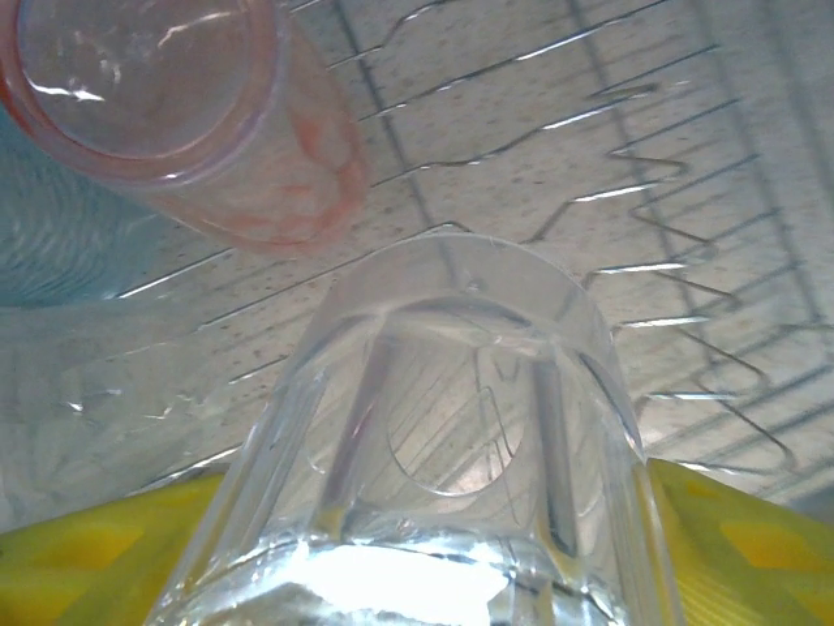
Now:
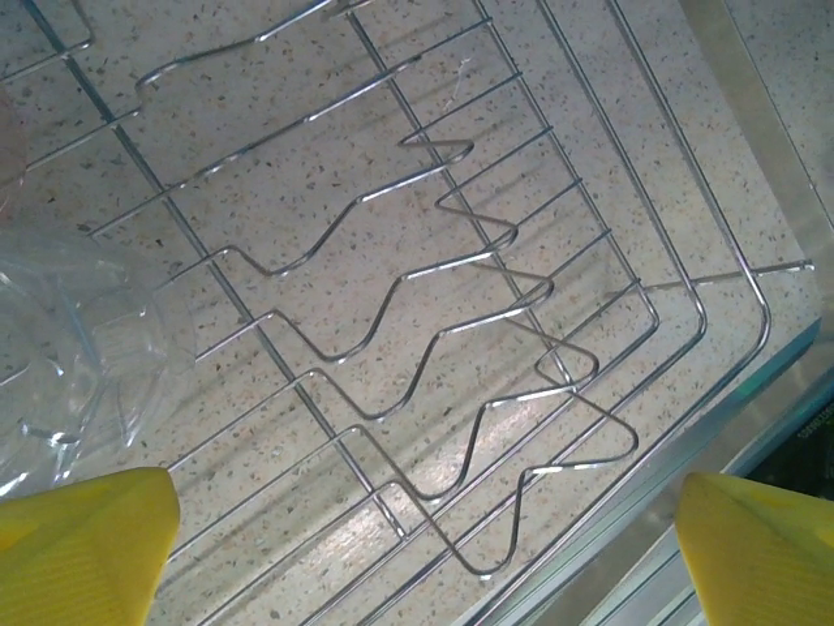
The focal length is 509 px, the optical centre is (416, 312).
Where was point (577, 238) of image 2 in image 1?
[759, 265]
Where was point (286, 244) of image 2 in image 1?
[486, 226]
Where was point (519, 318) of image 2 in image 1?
[687, 327]
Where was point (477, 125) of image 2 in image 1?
[679, 144]
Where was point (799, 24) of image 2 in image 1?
out of view
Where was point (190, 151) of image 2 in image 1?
[426, 139]
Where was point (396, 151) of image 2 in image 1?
[597, 160]
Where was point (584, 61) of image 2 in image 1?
[807, 91]
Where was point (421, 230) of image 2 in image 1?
[607, 233]
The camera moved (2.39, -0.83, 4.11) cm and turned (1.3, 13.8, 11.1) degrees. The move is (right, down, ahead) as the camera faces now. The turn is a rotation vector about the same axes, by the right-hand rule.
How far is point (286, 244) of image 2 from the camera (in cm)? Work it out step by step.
Same point in image 1: (486, 226)
Lens distortion: small
Corrected for the turn = (486, 226) rotated by (-1.3, -13.8, -11.1) degrees = (347, 238)
Shift in x = 347 - 286 = 61 px
Pixels from centre = 347 - 416 = -69 px
Depth = (focal length × move right - pixels from centre × move ahead) / shift = (509 × 2.39 - (-69) × 4.11) / 61 = (1216.51 - (-283.59)) / 61 = 1500.1 / 61 = 24.6 cm
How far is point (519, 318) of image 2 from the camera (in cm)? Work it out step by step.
Same point in image 1: (687, 327)
Lens distortion: small
Corrected for the turn = (687, 327) rotated by (-1.3, -13.8, -11.1) degrees = (545, 300)
Shift in x = 545 - 519 = 26 px
Pixels from centre = 545 - 416 = 129 px
Depth = (focal length × move right - pixels from centre × move ahead) / shift = (509 × 2.39 - 129 × 4.11) / 26 = (1216.51 - 530.19) / 26 = 686.32 / 26 = 26.4 cm
